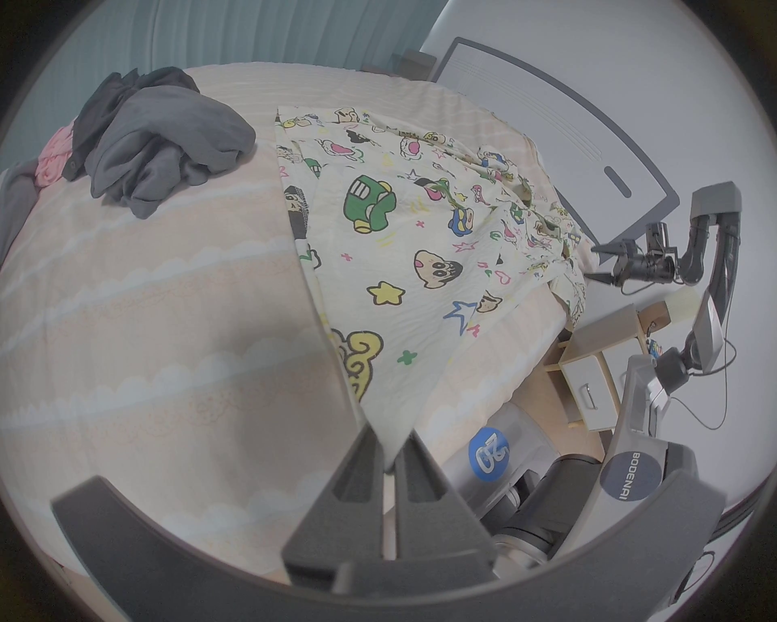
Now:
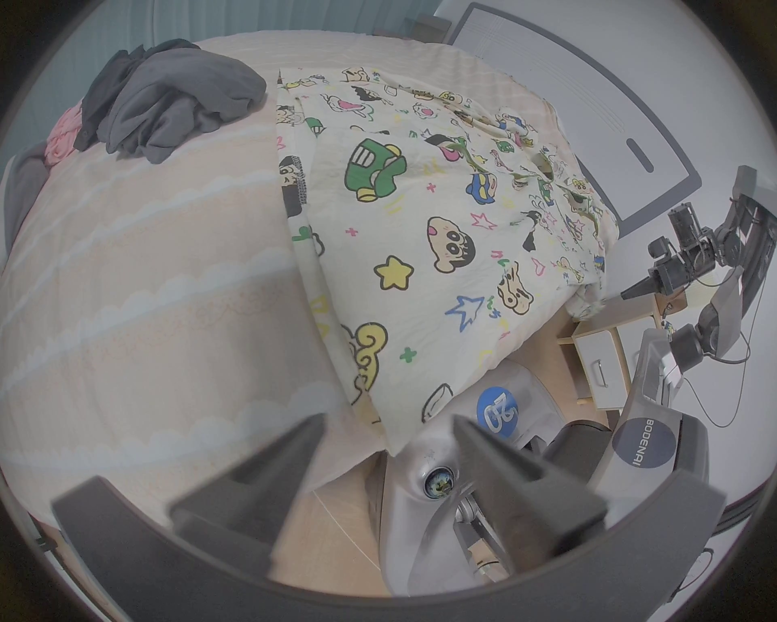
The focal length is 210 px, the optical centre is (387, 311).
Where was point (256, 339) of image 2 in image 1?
[260, 434]
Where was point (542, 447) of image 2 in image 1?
[535, 481]
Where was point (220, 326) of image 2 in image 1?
[222, 421]
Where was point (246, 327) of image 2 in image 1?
[249, 423]
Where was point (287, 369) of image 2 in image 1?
[292, 461]
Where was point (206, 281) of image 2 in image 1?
[203, 374]
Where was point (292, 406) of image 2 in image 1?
[299, 493]
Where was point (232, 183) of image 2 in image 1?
[221, 256]
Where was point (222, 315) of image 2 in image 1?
[224, 411]
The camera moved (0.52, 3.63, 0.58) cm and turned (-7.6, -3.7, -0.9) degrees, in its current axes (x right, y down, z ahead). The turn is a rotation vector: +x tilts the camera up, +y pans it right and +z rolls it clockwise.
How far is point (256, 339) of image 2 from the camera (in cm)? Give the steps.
Same point in image 1: (260, 434)
Lens distortion: too large to triangulate
Depth ≈ 9.5 cm
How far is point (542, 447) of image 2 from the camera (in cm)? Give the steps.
Same point in image 1: (535, 481)
Lens distortion: too large to triangulate
Depth ≈ 32.7 cm
